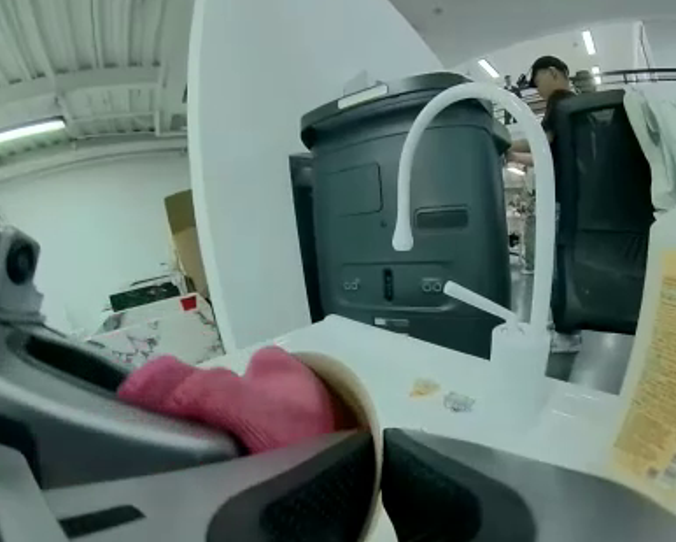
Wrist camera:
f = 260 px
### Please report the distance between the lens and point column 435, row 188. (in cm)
58.0 cm

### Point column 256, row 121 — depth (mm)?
699 mm

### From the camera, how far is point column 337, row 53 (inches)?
73.3 in

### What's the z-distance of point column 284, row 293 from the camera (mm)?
785 mm

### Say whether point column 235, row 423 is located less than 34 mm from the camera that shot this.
no

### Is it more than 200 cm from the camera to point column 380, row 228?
no

